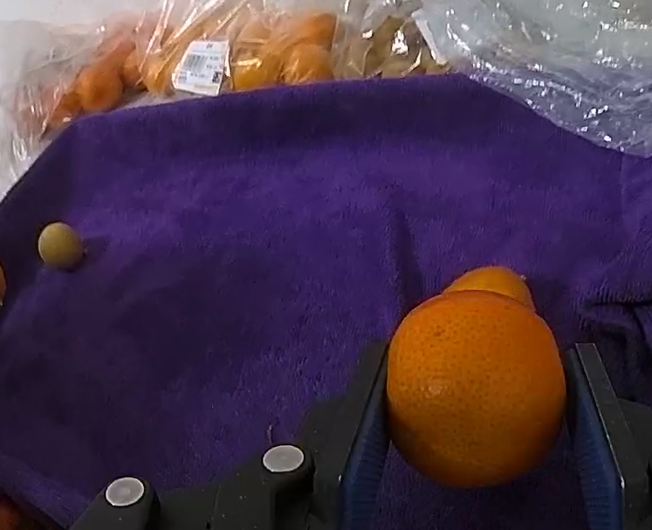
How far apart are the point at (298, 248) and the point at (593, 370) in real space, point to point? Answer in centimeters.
14.4
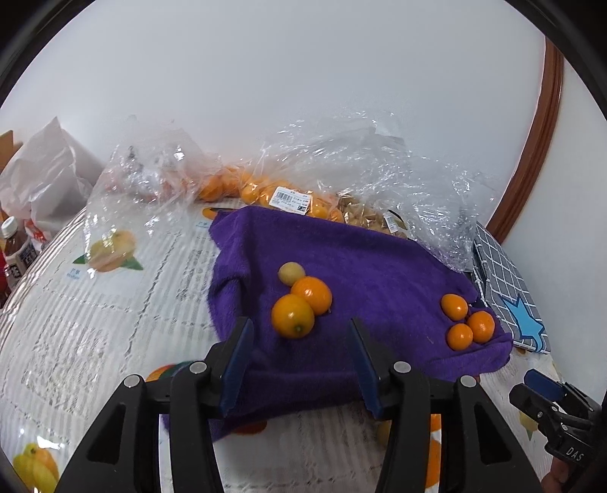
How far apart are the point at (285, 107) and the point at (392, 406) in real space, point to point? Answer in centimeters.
42.7
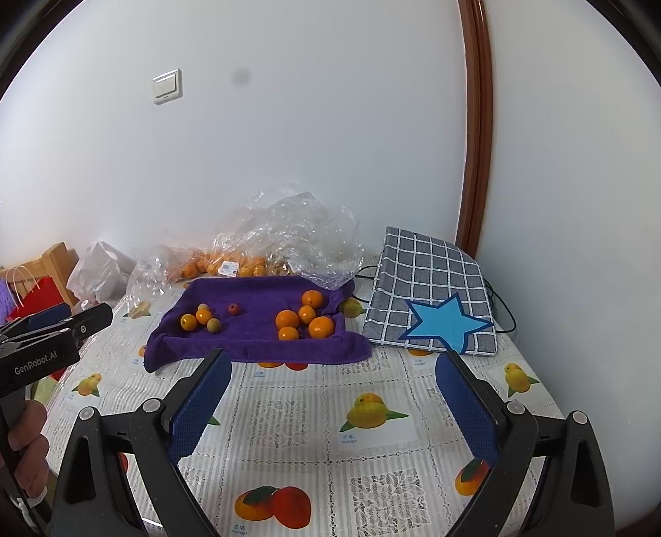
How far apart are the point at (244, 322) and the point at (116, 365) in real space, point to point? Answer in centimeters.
28.2
